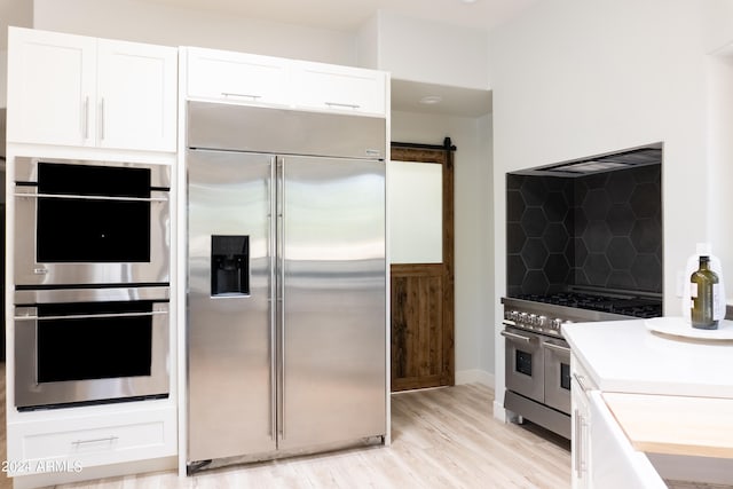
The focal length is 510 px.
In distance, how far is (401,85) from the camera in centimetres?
362

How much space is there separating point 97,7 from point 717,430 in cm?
374

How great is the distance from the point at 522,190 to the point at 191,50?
7.76 feet

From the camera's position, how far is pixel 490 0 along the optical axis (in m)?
3.26

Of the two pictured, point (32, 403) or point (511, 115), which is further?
point (511, 115)

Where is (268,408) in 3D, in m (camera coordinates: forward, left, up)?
(2.92, 0.56, -0.94)

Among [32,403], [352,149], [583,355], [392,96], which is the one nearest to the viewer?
[583,355]

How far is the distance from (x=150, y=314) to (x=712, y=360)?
250cm

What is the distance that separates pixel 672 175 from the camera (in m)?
2.41

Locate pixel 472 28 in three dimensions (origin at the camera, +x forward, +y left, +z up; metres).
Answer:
(3.70, -0.77, 1.58)

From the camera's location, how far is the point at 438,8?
338cm

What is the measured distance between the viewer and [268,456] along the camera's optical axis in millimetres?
3035

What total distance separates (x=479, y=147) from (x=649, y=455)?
3703 mm

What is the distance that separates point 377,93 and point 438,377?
259 centimetres

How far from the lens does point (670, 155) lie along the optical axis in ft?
7.95

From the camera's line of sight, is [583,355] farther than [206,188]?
No

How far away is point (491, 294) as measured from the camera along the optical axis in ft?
15.1

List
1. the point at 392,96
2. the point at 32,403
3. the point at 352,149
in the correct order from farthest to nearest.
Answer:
the point at 392,96 > the point at 352,149 > the point at 32,403

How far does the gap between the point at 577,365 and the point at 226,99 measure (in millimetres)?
2253

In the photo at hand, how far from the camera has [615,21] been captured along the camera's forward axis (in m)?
2.73

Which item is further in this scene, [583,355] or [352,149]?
[352,149]

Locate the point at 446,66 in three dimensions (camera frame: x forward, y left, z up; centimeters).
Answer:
(362, -57, 126)

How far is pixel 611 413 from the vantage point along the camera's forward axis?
1.13m
